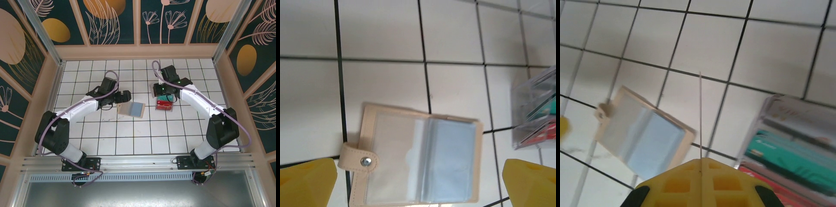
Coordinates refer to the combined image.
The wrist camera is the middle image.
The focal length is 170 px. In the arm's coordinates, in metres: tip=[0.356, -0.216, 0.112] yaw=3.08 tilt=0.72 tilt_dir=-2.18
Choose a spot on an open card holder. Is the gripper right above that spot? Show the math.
Open card holder: at (418, 159)
Going straight down, the gripper lands at: (381, 148)
Offset right in the picture ≈ 0.042 m
Offset up in the picture ≈ -0.013 m
Picture right, in the arm's axes = (cos(yaw), sin(yaw)) = (cos(3.08), sin(3.08)) = (-0.998, 0.062)
Picture up, in the arm's axes = (-sin(yaw), cos(yaw)) = (-0.062, -0.998)
Move = offset right × picture right + offset up × picture up = 0.042 × (-0.998, 0.062) + (-0.013) × (-0.062, -0.998) = (-0.041, 0.016) m
Goal = tip + move = (0.356, -0.216) + (-0.041, 0.016) = (0.315, -0.200) m
Distance to move = √((-0.041)² + 0.016²) = 0.044 m
Lined up (within 0.02 m)? 0.044 ≥ 0.02, so no
